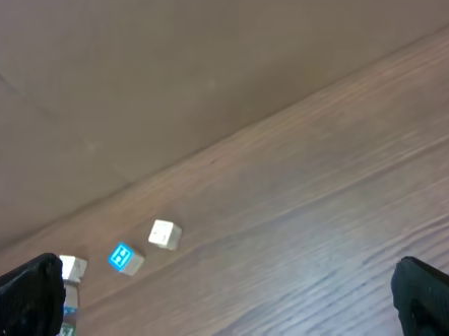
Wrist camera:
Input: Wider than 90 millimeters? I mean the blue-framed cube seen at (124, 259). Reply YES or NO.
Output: NO
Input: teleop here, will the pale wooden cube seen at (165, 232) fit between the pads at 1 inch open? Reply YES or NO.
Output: NO
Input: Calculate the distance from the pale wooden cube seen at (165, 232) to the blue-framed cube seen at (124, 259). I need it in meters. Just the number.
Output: 0.065
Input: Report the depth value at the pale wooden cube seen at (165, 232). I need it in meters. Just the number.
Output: 0.445
